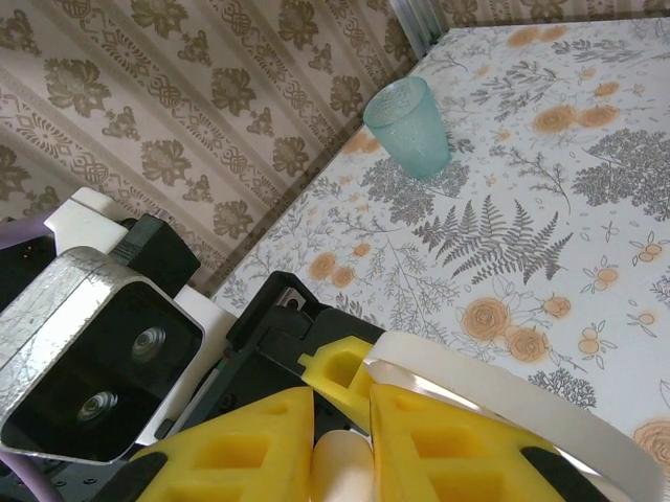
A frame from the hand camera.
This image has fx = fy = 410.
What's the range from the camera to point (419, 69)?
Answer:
64.4 cm, roughly.
